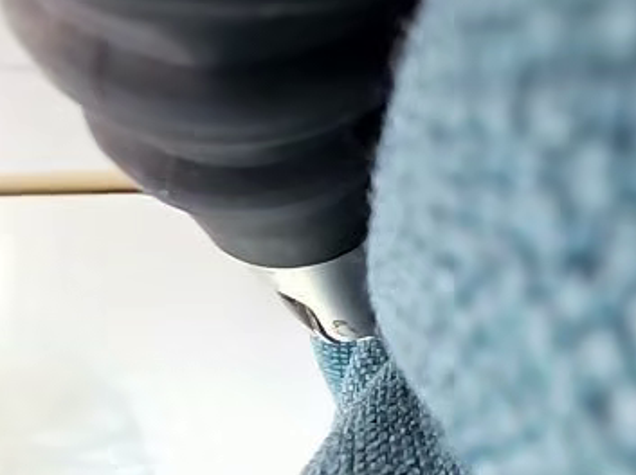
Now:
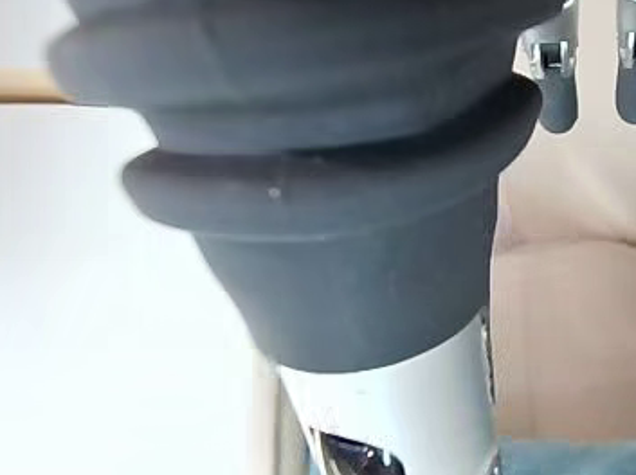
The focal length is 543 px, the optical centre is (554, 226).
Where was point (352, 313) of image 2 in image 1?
moved
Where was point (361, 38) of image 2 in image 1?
on the gripper
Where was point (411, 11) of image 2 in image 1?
on the gripper
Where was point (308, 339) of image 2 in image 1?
on the gripper
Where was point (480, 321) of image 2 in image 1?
on the gripper
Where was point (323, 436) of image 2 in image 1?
on the gripper
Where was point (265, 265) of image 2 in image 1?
on the gripper
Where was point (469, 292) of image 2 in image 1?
on the gripper
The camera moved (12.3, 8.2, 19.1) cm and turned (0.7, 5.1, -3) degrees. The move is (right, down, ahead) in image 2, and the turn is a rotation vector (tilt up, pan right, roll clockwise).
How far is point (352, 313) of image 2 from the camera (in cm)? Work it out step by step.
In image 1: it moved, so can't triangulate
Depth ≈ 6.1 cm
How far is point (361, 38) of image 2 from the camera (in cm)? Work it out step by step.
In image 1: it moves with the camera, so can't triangulate
Depth ≈ 4.4 cm
